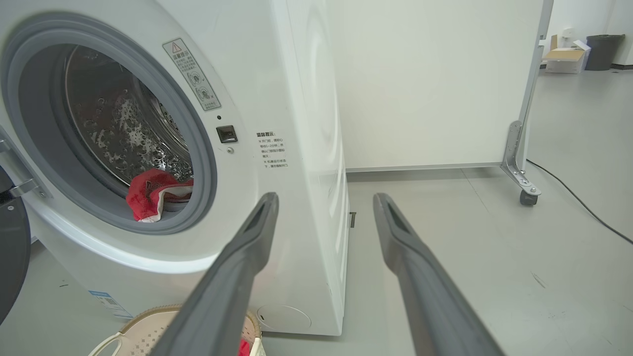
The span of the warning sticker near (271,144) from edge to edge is 2.9 cm.
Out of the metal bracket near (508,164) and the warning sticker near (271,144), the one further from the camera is the metal bracket.
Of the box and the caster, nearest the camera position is the caster.
